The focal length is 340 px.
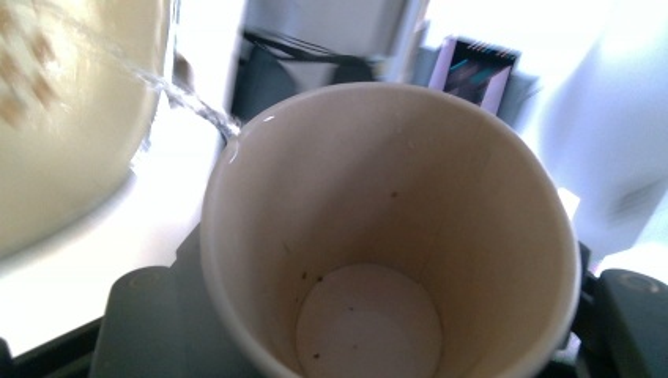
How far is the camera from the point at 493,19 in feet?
4.409

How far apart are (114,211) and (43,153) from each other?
195 mm

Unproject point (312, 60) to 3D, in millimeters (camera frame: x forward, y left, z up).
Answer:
(960, 58, 359)

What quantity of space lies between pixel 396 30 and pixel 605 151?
0.952 metres

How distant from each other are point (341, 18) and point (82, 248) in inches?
55.73

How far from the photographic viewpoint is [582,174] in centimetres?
136.5

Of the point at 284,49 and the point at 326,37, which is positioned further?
the point at 326,37

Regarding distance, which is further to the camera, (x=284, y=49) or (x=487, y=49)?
(x=487, y=49)

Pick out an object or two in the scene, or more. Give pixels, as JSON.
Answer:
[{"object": "paper cup", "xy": [389, 237]}]

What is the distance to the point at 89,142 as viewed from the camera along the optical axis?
118 mm

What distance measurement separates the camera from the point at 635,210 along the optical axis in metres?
1.312

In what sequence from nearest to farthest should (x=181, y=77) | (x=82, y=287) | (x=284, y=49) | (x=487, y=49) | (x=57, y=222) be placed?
1. (x=57, y=222)
2. (x=82, y=287)
3. (x=181, y=77)
4. (x=284, y=49)
5. (x=487, y=49)

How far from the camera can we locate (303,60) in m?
0.978

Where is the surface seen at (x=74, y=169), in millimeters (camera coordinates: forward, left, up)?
(114, 87, 6)

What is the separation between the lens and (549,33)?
1.309 meters

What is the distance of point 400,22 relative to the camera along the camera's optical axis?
1.372 meters

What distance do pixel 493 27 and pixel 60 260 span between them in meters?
1.546

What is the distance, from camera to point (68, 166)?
0.372ft
